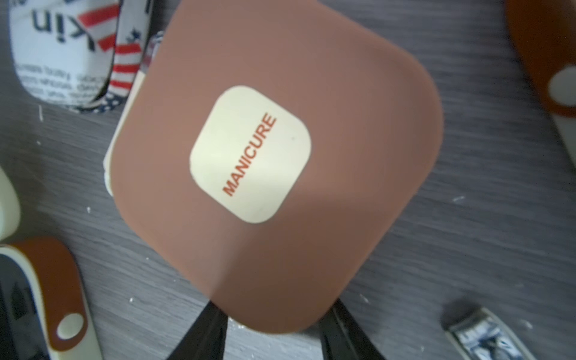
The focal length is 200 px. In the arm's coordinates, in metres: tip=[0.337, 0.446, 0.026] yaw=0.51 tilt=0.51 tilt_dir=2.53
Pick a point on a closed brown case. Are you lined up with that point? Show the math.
Closed brown case: at (280, 156)
Spot straight below the gripper: (282, 296)
Gap right in the picture ≈ 0.006 m
Gap up in the picture ≈ 0.058 m
Picture right, in the arm's axes = (cos(yaw), sin(yaw)) = (cos(0.51), sin(0.51)) = (0.873, 0.488)
Picture up, in the arm's axes = (-sin(yaw), cos(yaw)) = (-0.488, 0.873)
Move = gap right · picture right + gap up · picture up = 0.006 · (0.873, 0.488) + 0.058 · (-0.488, 0.873) = (-0.023, 0.054) m
Target = tip + move = (0.337, 0.446) + (-0.023, 0.054) = (0.314, 0.500) m
Distance to move = √((-0.023)² + 0.054²) = 0.059 m
Lined up (within 0.02 m)? 0.059 ≥ 0.02, so no
